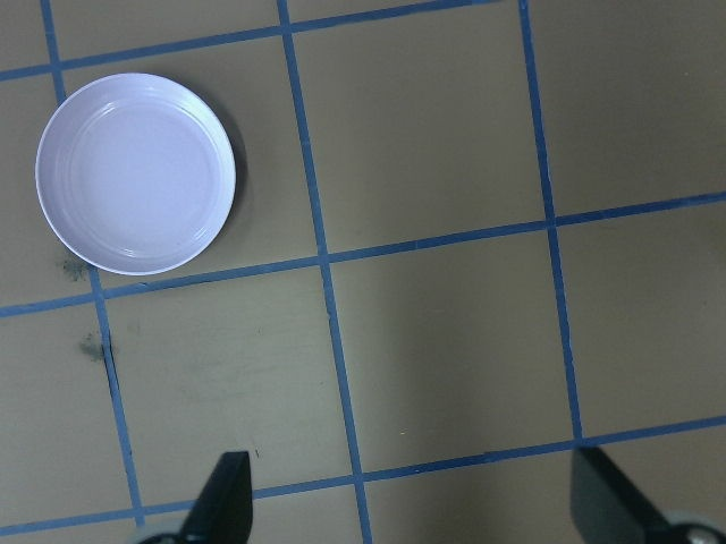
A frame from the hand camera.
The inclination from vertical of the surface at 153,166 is 90 deg.
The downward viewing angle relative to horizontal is 86 deg.
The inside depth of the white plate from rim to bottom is 2cm.
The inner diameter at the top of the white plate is 19cm.
